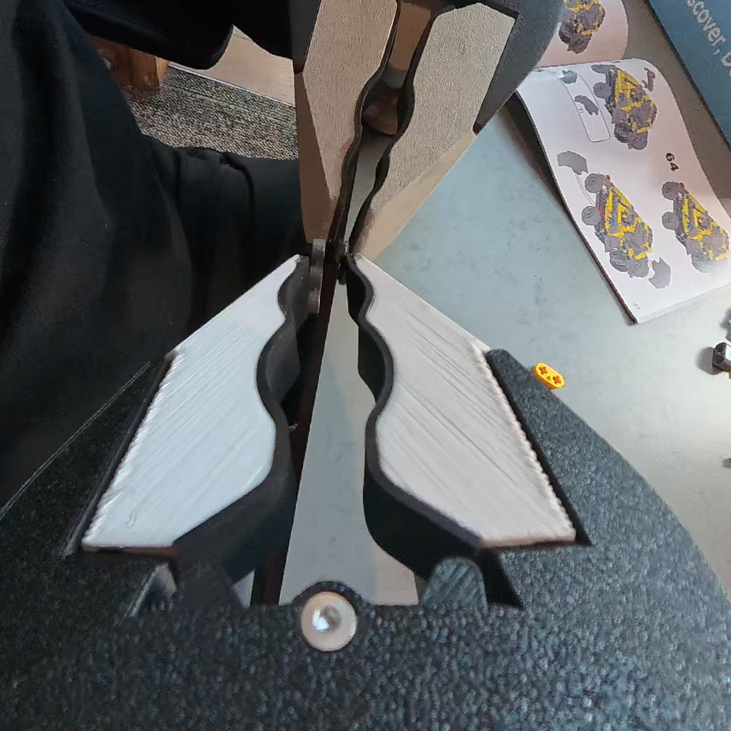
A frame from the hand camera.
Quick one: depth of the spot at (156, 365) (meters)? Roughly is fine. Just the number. 0.09
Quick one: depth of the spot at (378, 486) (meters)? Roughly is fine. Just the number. 0.07
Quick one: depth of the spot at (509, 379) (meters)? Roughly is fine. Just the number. 0.09
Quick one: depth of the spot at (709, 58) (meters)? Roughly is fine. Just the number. 0.35
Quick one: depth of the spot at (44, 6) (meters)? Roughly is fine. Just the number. 0.15
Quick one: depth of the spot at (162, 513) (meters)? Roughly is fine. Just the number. 0.07
